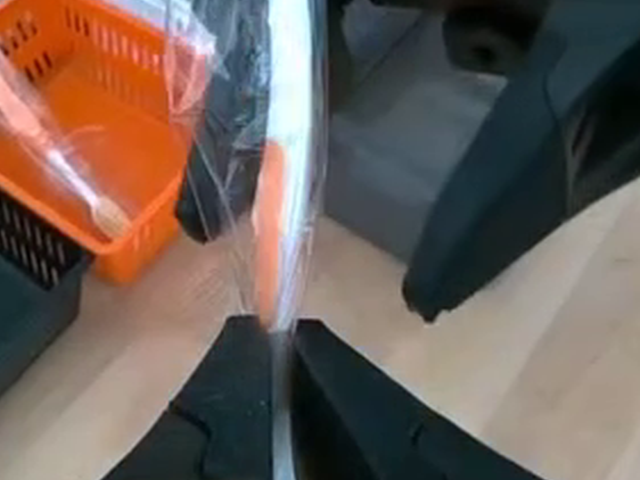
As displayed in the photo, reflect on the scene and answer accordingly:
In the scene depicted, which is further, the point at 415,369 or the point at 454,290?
the point at 415,369

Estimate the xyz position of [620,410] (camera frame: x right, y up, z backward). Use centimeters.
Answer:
(12.1, -7.0, -32.5)

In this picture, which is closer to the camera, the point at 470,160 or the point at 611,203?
the point at 470,160

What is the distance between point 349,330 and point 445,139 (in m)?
0.12

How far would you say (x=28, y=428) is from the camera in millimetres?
299

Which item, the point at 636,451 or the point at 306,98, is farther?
the point at 636,451

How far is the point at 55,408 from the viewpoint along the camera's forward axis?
11.99 inches

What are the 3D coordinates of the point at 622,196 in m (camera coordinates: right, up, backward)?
(0.145, 0.022, -0.383)

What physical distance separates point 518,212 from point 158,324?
0.23 meters

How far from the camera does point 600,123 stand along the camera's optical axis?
13.7 cm

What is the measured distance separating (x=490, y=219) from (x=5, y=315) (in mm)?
267

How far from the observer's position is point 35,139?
0.35 m

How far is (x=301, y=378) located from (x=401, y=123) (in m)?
0.33

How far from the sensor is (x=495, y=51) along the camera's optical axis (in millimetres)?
186

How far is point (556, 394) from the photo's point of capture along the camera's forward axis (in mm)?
326

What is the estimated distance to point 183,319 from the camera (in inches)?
13.06

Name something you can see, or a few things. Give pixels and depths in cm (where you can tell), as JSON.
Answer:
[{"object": "handle", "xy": [274, 287]}, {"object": "orange bin", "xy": [74, 108], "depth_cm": 38.9}]

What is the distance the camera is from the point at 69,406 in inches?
12.03
